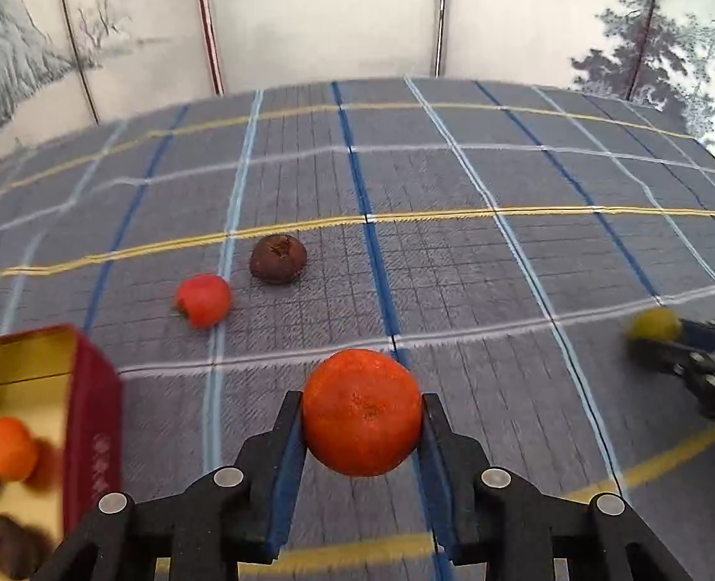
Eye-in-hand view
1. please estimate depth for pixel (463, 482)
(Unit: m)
0.072
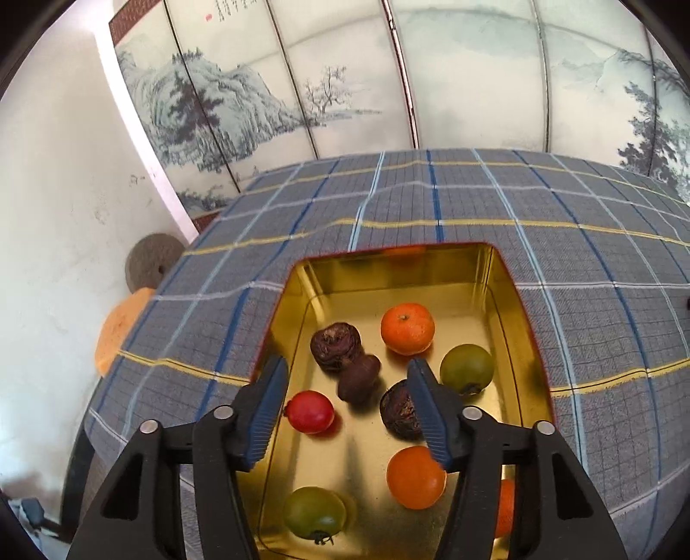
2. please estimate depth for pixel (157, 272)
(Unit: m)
1.276
